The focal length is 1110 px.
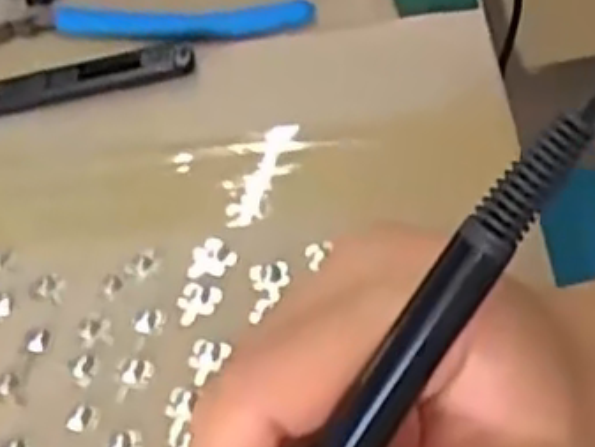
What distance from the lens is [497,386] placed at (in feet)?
0.79

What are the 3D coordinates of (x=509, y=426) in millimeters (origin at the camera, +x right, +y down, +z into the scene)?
(46, 44, 241)

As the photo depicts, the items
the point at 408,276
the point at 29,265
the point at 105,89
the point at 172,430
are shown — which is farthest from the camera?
the point at 105,89

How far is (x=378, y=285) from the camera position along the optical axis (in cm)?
24.7

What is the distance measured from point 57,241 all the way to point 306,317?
0.555 ft

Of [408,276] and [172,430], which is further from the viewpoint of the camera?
[172,430]

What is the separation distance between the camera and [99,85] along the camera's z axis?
439mm

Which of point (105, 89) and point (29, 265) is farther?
point (105, 89)

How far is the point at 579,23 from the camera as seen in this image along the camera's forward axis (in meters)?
1.53

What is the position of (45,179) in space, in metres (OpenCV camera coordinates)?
(-0.090, -0.016, 0.415)

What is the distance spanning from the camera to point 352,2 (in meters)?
0.46

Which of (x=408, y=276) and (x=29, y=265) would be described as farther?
(x=29, y=265)

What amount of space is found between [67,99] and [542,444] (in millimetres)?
261

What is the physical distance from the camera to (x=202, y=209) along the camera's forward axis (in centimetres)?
39.6

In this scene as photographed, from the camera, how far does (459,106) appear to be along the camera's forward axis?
1.368 feet

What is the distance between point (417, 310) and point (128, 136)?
0.22m

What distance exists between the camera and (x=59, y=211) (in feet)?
1.32

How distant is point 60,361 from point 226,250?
0.210ft

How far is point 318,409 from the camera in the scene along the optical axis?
23.6 cm

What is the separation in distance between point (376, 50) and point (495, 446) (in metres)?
0.23

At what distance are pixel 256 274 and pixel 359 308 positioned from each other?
13.6cm

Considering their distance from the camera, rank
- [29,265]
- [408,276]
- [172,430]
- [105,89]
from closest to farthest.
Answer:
[408,276] < [172,430] < [29,265] < [105,89]

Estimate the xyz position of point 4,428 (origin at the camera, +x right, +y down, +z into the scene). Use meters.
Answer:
(-0.088, 0.062, 0.355)
